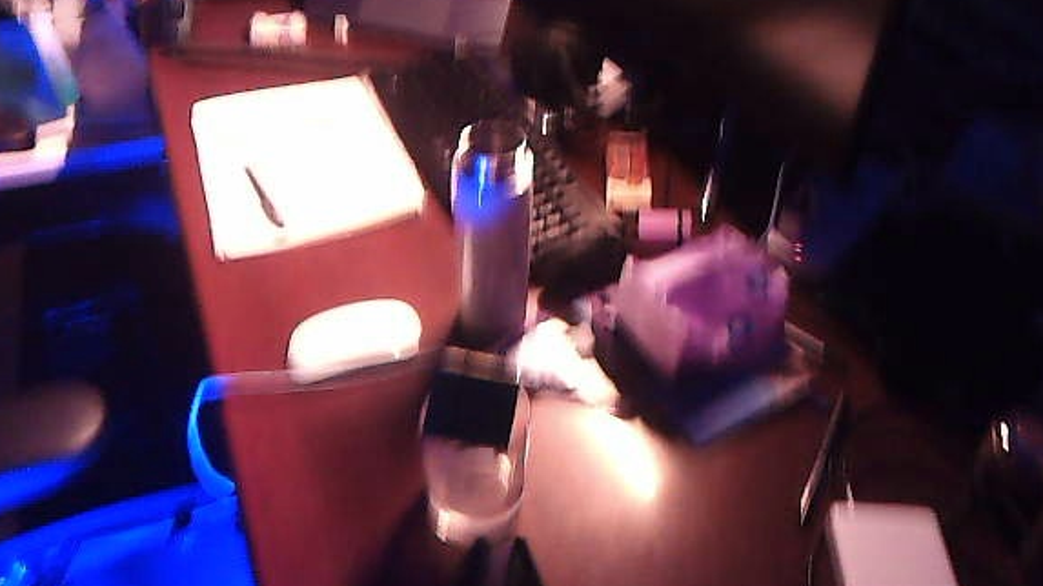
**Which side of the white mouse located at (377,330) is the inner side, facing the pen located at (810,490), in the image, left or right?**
right

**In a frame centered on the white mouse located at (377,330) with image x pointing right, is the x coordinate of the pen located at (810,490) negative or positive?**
positive

